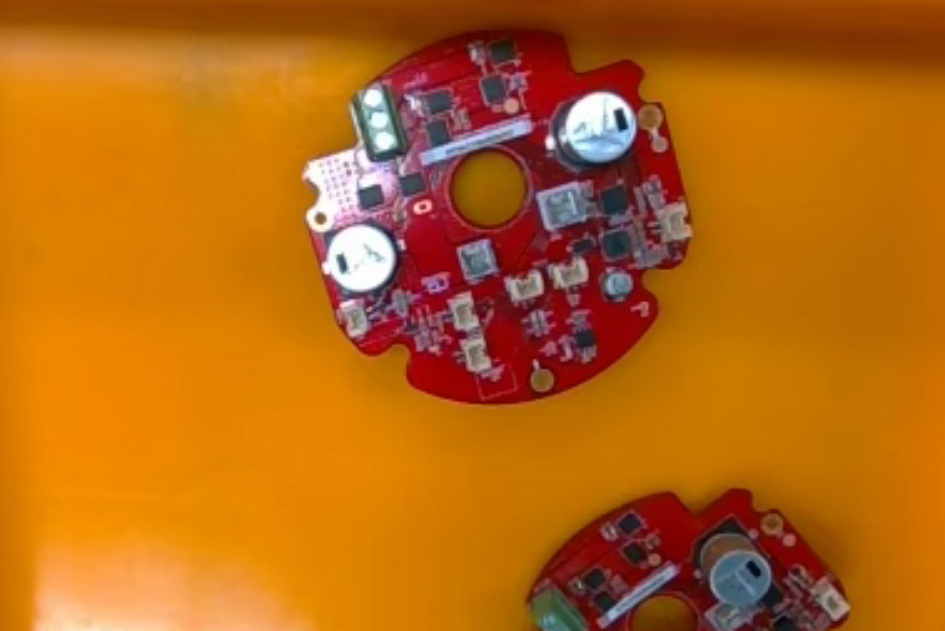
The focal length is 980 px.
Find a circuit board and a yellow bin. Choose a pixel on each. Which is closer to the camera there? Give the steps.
Circuit board: pixel (604, 188), depth ≈ 23.9 cm
Yellow bin: pixel (81, 442), depth ≈ 27.6 cm
Compare the depths: 23.9 < 27.6
Answer: circuit board
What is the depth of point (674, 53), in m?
0.237
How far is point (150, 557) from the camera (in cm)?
28.9
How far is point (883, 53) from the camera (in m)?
0.236
